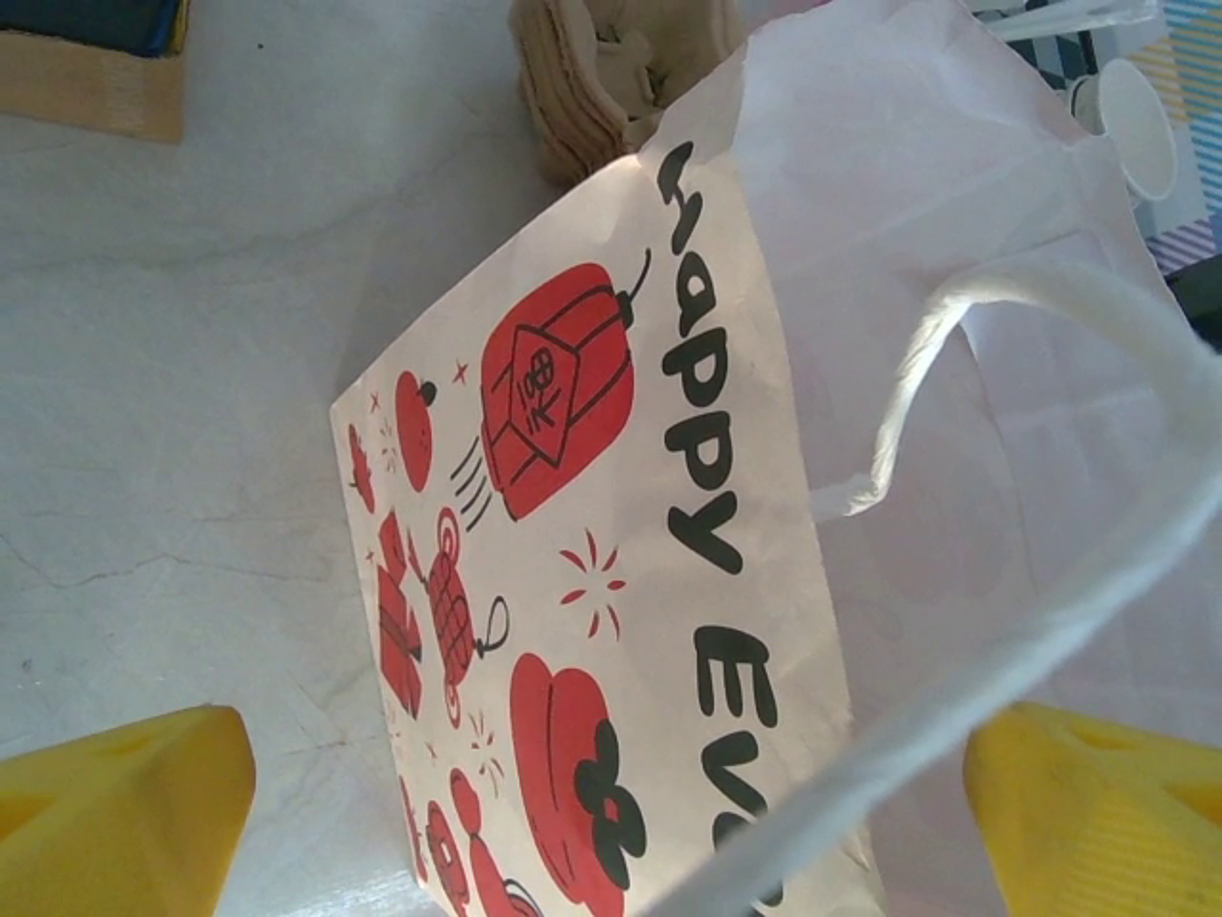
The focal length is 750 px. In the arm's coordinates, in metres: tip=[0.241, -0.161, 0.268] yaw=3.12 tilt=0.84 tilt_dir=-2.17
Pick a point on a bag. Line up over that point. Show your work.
Bag: at (646, 688)
Going straight down, the gripper lands at: (278, 668)
Offset right in the picture ≈ 0.026 m
Offset up in the picture ≈ 0.005 m (measured parallel to the ground, though from here the point appears below the landing spot)
Picture right, in the arm's axes = (cos(yaw), sin(yaw)) = (cos(3.12), sin(3.12)) = (-1.000, 0.022)
Picture up, in the arm's axes = (-sin(yaw), cos(yaw)) = (-0.022, -1.000)
Move = offset right * picture right + offset up * picture up = 0.026 * (-1.000, 0.022) + 0.005 * (-0.022, -1.000) = (-0.026, -0.004) m
Target = tip + move = (0.241, -0.161) + (-0.026, -0.004) = (0.215, -0.165) m
Distance to move = sqrt((-0.026)^2 + (-0.004)^2) = 0.026 m
Lined up to begin with (within 0.02 m)? 0.026 >= 0.02, so no
